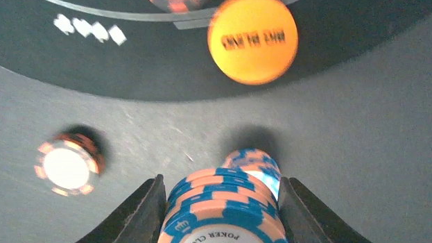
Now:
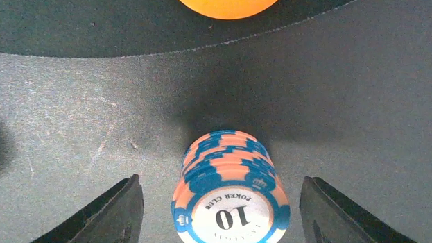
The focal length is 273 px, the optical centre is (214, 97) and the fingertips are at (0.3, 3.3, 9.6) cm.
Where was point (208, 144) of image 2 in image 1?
[238, 157]
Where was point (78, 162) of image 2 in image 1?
[152, 167]
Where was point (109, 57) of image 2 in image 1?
[177, 102]
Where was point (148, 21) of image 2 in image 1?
[202, 82]
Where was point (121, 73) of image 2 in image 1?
[185, 112]
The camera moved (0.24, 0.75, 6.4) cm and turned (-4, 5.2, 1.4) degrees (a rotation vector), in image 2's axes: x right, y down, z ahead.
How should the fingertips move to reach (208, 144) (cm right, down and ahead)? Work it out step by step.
In image 1: (238, 157)
Lens distortion: small
With the camera's turn undone = (238, 157) rotated by (4, -5.2, -1.4) degrees = (214, 137)
Disparity in y = 137 - 144 = -7 px, too small to triangulate
Depth: about 10.5 cm
Right of the camera = (x - centre x) * depth / focal length = (208 - 214) * 10.5 / 273 = -0.2 cm
Down from the camera = (y - centre y) * depth / focal length = (144 - 97) * 10.5 / 273 = 1.8 cm
Offset = (right, down, depth) - fingertips = (-0.2, 1.8, 10.5) - (0.3, 3.3, 9.6) = (-0.5, -1.5, 0.9) cm
Between the fingers? no
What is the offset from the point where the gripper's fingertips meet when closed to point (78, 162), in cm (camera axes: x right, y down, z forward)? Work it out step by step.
In image 1: (152, 167)
Lens distortion: small
With the camera's turn undone = (152, 167) rotated by (4, -5.2, -1.4) degrees = (128, 150)
Disparity in x = 128 - 78 = 50 px
Pixels from centre = 128 - 214 = -86 px
Depth = (focal length * move right - pixels from centre * move ahead) / disparity = (273 * 0.24 - (-86) * 6.4) / 50 = (65.52 - (-550.4)) / 50 = 615.92 / 50 = 12.3 cm
Right of the camera = (x - centre x) * depth / focal length = (78 - 214) * 12.3 / 273 = -6.1 cm
Down from the camera = (y - centre y) * depth / focal length = (162 - 97) * 12.3 / 273 = 2.9 cm
Offset = (right, down, depth) - fingertips = (-6.1, 2.9, 12.3) - (0.3, 3.3, 9.6) = (-6.4, -0.4, 2.7) cm
Between the fingers? no
